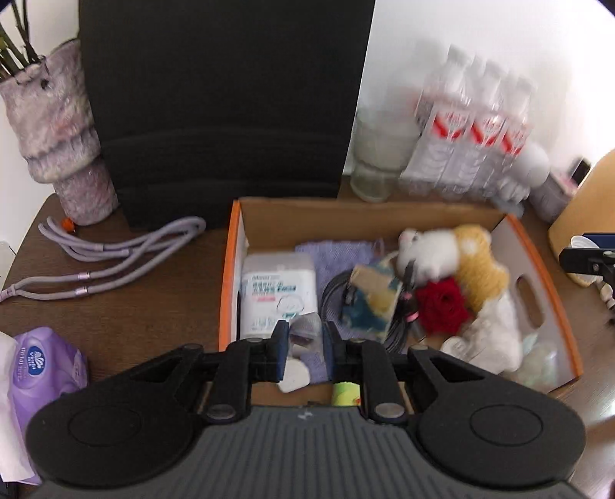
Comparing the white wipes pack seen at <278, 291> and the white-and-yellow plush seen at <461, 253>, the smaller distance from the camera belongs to the white wipes pack.
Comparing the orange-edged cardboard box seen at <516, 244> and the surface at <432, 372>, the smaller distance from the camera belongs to the surface at <432, 372>.
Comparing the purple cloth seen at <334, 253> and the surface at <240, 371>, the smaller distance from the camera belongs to the surface at <240, 371>.
